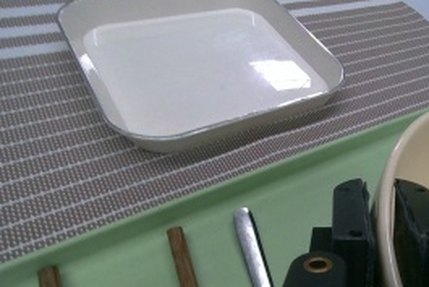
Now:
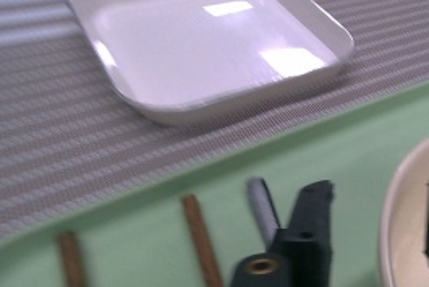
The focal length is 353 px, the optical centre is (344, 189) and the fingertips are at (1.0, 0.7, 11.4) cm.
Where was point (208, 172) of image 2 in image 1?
[195, 203]
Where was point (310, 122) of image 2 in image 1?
[299, 152]
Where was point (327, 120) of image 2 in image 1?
[316, 151]
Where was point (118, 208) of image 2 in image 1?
[105, 241]
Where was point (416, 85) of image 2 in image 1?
[404, 115]
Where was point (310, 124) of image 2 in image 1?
[298, 154]
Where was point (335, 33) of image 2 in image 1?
[326, 60]
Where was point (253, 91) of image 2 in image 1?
[243, 119]
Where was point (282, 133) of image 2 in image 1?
[271, 164]
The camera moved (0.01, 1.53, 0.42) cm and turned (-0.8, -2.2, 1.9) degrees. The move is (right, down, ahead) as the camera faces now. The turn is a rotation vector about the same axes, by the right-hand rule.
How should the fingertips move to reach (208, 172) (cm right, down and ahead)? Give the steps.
Match in image 1: (195, 203)
Lens distortion: small
Corrected for the turn = (195, 203) rotated by (0.8, 2.2, -1.9) degrees = (211, 203)
Disparity in y = 203 - 172 = 31 px
Pixels from centre = 203 - 189 = 14 px
Depth = (focal length × move down - pixels from centre × move ahead) / disparity = (353 × 1.53 - 14 × 0.42) / 31 = (540.09 - 5.88) / 31 = 534.21 / 31 = 17.2 cm
Right of the camera = (x - centre x) × depth / focal length = (208 - 344) × 17.2 / 353 = -6.6 cm
Down from the camera = (y - centre y) × depth / focal length = (172 - 189) × 17.2 / 353 = -0.8 cm
From the fingertips = (right, down, depth) - fingertips = (-6.6, -0.8, 17.2) - (1.0, 0.7, 11.4) = (-7.6, -1.5, 5.8) cm
Would the fingertips close on that exact spot? no
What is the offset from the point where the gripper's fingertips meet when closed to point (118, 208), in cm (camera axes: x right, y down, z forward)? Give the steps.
Match in image 1: (105, 241)
Lens distortion: small
Corrected for the turn = (105, 241) rotated by (0.8, 2.2, -1.9) degrees = (126, 242)
Disparity in y = 242 - 208 = 34 px
Pixels from centre = 242 - 189 = 53 px
Depth = (focal length × move down - pixels from centre × move ahead) / disparity = (353 × 1.53 - 53 × 0.42) / 34 = (540.09 - 22.26) / 34 = 517.83 / 34 = 15.2 cm
Right of the camera = (x - centre x) × depth / focal length = (118 - 344) × 15.2 / 353 = -9.7 cm
Down from the camera = (y - centre y) × depth / focal length = (208 - 189) × 15.2 / 353 = 0.8 cm
From the fingertips = (right, down, depth) - fingertips = (-9.7, 0.8, 15.2) - (1.0, 0.7, 11.4) = (-10.7, 0.1, 3.8) cm
Would the fingertips close on that exact spot? no
